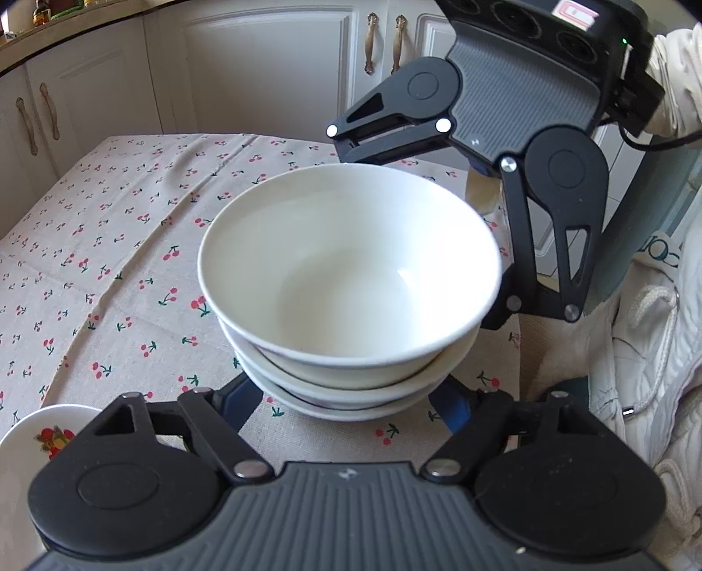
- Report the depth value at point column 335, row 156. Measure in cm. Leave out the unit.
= 33.4
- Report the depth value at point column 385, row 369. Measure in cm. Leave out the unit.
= 9.4
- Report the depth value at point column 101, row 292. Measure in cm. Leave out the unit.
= 20.8
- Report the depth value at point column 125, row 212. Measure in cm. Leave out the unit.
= 27.4
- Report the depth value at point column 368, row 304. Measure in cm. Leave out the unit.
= 15.6
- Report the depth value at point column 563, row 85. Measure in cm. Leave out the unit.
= 10.1
